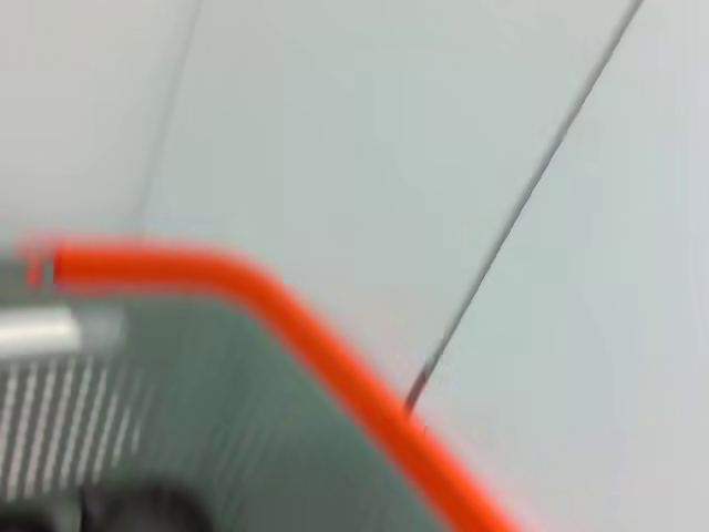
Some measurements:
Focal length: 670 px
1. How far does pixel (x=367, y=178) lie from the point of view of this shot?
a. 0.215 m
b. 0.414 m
b
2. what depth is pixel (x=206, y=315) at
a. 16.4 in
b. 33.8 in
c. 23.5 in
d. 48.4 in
a
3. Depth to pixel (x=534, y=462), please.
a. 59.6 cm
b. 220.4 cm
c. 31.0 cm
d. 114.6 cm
c
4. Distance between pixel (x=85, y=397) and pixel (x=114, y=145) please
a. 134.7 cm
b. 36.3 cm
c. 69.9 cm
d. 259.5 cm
b
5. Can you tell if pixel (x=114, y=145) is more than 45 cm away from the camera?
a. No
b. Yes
b
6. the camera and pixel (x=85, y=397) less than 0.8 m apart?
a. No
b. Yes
b
